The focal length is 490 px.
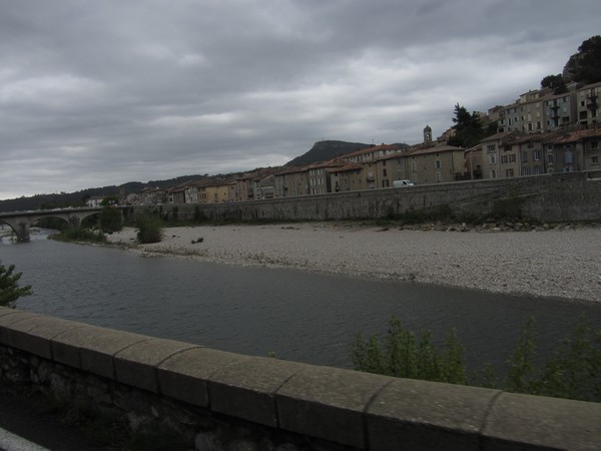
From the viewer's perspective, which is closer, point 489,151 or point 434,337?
point 434,337

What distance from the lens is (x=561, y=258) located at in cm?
2247

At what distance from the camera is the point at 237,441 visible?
2.67 metres

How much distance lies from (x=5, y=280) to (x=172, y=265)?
22750 mm

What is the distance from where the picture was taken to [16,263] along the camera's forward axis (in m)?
42.0

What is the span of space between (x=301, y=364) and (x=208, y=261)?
30928 mm

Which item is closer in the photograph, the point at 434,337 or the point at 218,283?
the point at 434,337

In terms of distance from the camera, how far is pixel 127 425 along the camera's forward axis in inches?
126

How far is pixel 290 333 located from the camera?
12852mm

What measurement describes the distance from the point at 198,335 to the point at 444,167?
63.8 metres

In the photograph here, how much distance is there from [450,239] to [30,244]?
222 feet

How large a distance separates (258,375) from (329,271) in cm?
2201

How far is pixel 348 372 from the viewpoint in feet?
8.77

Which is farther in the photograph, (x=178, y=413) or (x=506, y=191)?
(x=506, y=191)

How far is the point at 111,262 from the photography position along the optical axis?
3697cm

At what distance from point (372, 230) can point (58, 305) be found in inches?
1274

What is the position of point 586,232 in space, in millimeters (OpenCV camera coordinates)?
(18534, 422, 31547)

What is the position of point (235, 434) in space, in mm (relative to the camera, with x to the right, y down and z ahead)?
(-355, 1148, 2676)

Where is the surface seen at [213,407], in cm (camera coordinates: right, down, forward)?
(-48, 100, 268)

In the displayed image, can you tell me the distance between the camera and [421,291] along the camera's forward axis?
18.4 meters

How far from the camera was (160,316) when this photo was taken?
16.1 metres

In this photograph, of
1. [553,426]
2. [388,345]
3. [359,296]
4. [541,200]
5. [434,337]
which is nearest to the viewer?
[553,426]

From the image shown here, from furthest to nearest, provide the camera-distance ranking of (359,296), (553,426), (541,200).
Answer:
(541,200)
(359,296)
(553,426)
